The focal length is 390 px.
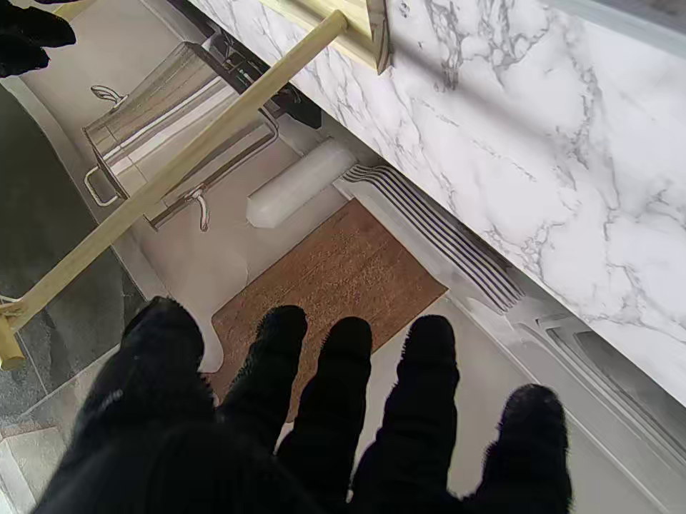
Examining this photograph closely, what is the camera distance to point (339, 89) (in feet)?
1.44

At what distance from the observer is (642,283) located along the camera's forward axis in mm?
291

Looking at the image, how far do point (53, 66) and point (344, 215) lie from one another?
59.9 cm

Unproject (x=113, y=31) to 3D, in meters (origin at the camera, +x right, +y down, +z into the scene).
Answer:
(-0.399, -0.393, 0.646)

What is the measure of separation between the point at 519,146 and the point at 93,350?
508 millimetres

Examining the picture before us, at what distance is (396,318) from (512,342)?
120 millimetres

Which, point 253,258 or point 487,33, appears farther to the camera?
point 253,258

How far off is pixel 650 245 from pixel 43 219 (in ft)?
2.30

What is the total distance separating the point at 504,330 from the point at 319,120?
36.1 cm

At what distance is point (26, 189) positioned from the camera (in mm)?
571

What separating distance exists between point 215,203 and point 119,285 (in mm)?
168

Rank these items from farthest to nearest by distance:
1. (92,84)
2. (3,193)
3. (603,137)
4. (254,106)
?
(92,84) > (3,193) > (254,106) > (603,137)

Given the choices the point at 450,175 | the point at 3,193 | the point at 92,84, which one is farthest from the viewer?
the point at 92,84

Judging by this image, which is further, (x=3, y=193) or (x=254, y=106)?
(x=3, y=193)

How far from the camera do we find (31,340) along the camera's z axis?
1.547 ft

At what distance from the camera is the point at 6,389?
45.4cm

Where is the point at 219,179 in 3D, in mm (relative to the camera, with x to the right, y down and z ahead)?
(-174, -108, 535)

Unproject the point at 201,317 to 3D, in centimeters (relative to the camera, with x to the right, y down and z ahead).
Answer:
(-17.5, 7.5, 46.4)

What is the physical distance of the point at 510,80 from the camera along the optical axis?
0.816 feet

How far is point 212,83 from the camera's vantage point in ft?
2.07

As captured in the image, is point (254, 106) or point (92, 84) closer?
point (254, 106)

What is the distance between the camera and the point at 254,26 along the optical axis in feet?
1.62

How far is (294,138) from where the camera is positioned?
0.55 meters
